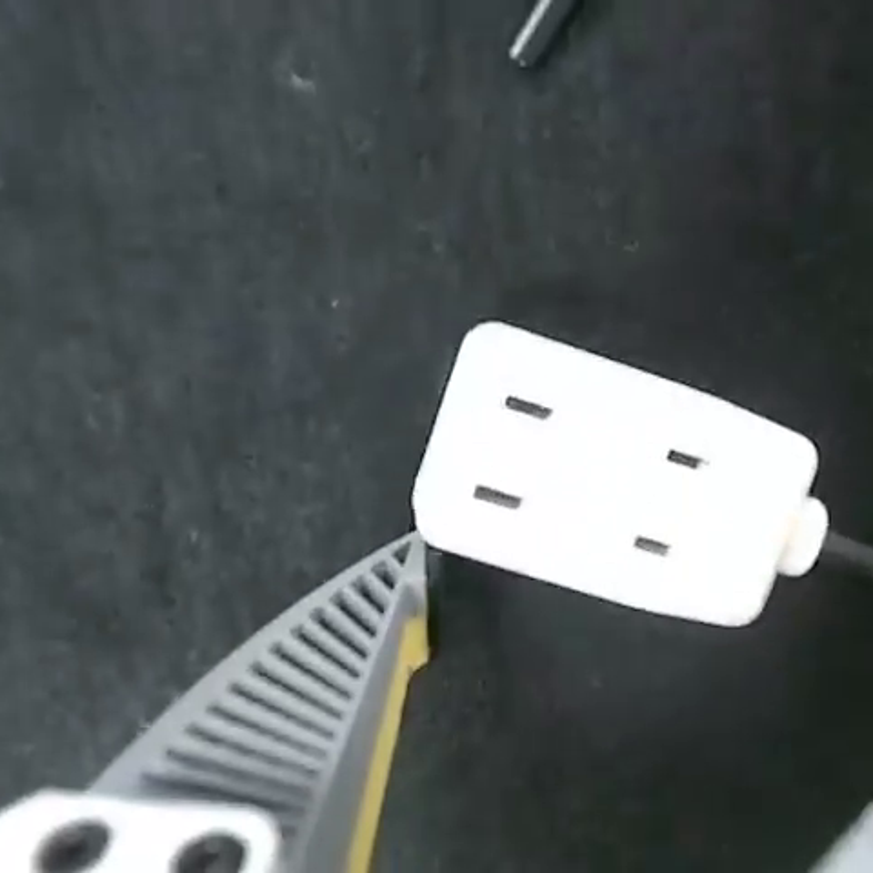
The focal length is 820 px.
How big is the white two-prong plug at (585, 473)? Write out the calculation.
Real size ≈ 5.7 cm
Endpoints: (436, 424), (819, 552)
Size in pixels = √((819 - 436)² + (552 - 424)²) = 404 px
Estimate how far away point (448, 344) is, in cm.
12.1
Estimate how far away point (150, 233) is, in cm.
11.7
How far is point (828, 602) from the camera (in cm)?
13.0
